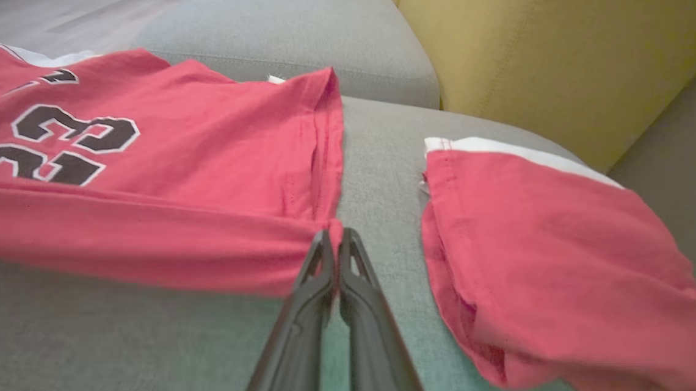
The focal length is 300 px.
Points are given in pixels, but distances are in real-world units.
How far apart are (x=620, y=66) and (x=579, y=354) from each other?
489mm

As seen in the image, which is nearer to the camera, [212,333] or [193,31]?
[212,333]

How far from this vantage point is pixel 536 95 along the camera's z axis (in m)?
0.47

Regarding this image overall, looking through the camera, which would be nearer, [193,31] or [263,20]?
[193,31]

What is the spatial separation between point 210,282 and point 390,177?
0.15m

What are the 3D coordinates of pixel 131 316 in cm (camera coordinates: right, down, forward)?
(-9.6, 5.4, 12.5)

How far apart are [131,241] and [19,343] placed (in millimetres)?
62

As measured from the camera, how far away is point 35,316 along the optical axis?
11.7 cm

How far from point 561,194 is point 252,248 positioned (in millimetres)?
179

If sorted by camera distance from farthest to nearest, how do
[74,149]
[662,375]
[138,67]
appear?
[138,67]
[74,149]
[662,375]

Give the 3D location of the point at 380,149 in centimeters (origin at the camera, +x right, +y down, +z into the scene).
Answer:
(2.7, -3.8, 25.7)

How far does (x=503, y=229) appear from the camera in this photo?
6.38 inches

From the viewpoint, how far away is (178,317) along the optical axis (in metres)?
0.13

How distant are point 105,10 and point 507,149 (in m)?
2.23

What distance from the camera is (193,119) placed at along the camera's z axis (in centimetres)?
22.8

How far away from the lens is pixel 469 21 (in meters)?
0.53

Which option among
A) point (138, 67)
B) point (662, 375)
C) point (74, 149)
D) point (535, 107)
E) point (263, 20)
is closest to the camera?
point (662, 375)

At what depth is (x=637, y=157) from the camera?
51.6cm

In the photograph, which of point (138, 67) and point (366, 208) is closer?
point (366, 208)

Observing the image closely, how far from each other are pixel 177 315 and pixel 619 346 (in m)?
0.19

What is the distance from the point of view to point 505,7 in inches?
17.23

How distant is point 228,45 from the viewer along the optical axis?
486 mm

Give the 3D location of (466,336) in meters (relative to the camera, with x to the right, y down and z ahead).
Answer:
(0.053, 0.064, 0.133)
